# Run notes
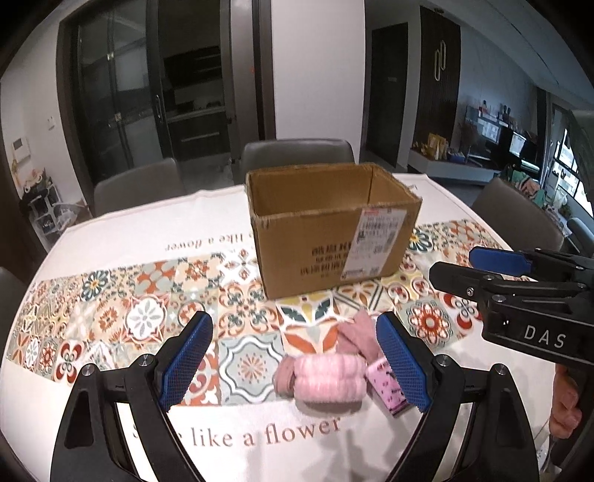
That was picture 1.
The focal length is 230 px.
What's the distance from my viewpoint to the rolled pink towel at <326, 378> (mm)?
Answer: 198mm.
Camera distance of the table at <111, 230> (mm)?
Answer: 517mm.
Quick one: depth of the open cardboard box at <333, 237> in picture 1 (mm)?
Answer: 283mm.
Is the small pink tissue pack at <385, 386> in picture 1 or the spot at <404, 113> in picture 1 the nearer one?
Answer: The small pink tissue pack at <385, 386> in picture 1.
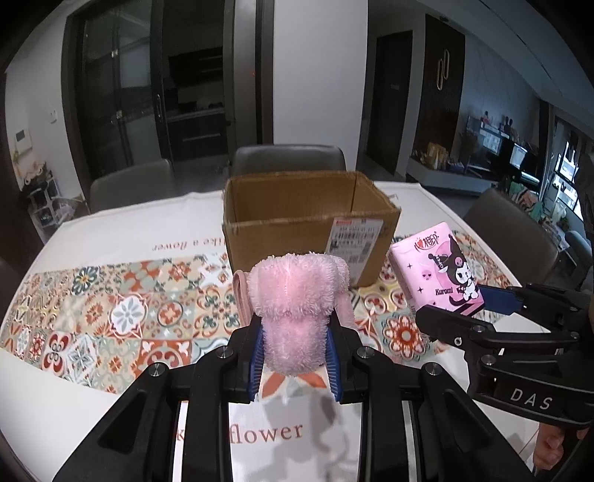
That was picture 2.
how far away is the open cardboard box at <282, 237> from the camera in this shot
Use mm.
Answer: 272mm.
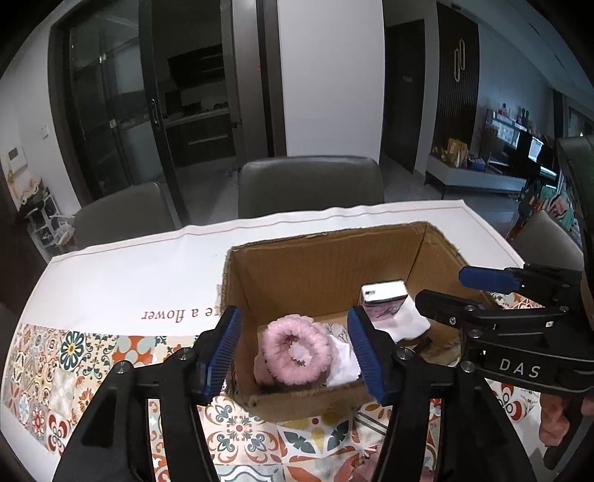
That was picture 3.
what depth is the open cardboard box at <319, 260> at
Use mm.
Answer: 243mm.
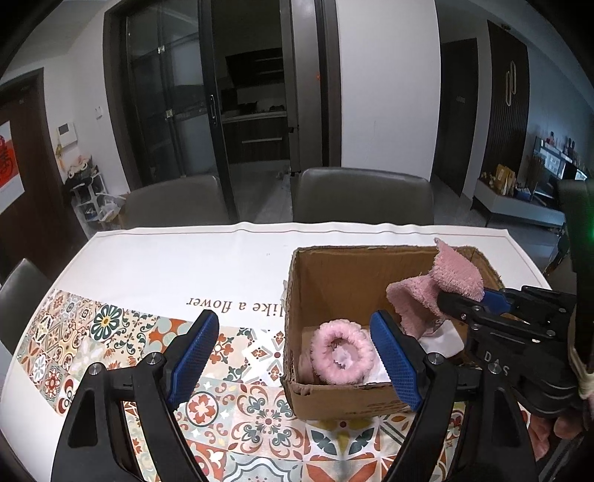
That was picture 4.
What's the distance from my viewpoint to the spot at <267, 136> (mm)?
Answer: 2876mm.
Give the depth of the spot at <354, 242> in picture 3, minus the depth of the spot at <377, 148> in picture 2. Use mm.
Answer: -2819mm.
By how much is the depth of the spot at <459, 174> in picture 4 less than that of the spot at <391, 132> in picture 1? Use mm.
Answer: 415mm.
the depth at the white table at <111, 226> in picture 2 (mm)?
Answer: 518mm.
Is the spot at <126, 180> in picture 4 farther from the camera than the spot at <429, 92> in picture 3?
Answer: No.
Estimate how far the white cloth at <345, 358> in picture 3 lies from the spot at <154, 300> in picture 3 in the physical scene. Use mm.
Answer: 338mm.
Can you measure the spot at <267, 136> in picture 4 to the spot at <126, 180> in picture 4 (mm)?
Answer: 2081mm.
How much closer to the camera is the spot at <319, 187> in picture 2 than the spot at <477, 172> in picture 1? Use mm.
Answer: 1690mm.
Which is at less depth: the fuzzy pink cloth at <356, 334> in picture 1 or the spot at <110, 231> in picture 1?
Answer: The fuzzy pink cloth at <356, 334> in picture 1.
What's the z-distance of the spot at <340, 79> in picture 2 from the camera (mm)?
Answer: 1093mm.
